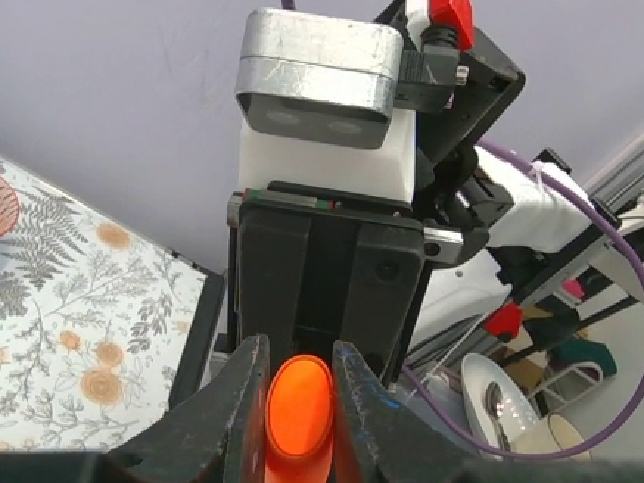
Using depth, how far is point 585,401 from point 576,36?
[A] 58.7 cm [B] 119.3 cm [C] 242.6 cm [D] 493.2 cm
[C]
Using depth, how far is point 93,217 from point 270,421?
[A] 62.5 cm [B] 43.2 cm [C] 20.6 cm [D] 29.8 cm
[A]
Using depth, how far is point 566,407 from point 96,382?
[A] 264.1 cm [B] 132.9 cm [C] 187.4 cm
[A]
What is the distance between the camera and point 585,401?
[A] 565.0 cm [B] 123.1 cm [C] 263.8 cm
[C]
Estimate the distance from the camera to point 263,13.
[A] 14.9 cm [B] 7.3 cm [C] 1.8 cm [D] 3.6 cm
[A]
Which one is less deep in the scene, point 93,217 or point 566,407?
[A] point 93,217 [B] point 566,407
[A]
Answer this for the image: point 270,421 closer to the camera than point 96,382?
[A] Yes [B] No
[A]
